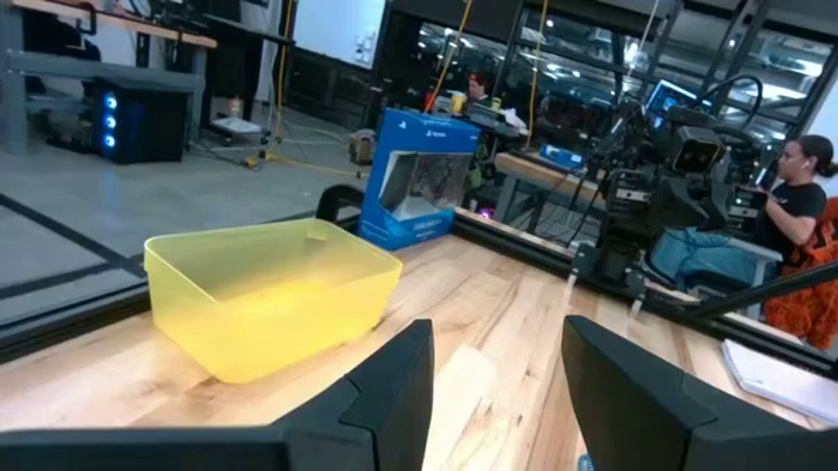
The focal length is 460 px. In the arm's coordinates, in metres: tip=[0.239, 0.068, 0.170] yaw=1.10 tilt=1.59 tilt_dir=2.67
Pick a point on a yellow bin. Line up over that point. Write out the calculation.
Yellow bin: at (271, 291)
Going straight down, the gripper lands: below the picture
Error right in the picture ≈ -0.145 m
Error up in the picture ≈ 0.310 m
Picture right, in the arm's axes = (cos(yaw), sin(yaw)) = (cos(1.10), sin(1.10)) = (0.454, 0.891)
Picture up, in the arm's axes = (-sin(yaw), cos(yaw)) = (-0.891, 0.454)
Move = error right · picture right + error up · picture up = -0.145 · (0.454, 0.891) + 0.310 · (-0.891, 0.454) = (-0.342, 0.012) m
Target = tip + move = (0.239, 0.068) + (-0.342, 0.012) = (-0.103, 0.080) m
Length of the move = √((-0.342)² + 0.012²) = 0.342 m
Lined up before the move (within 0.02 m)? 0.342 ≥ 0.02, so no
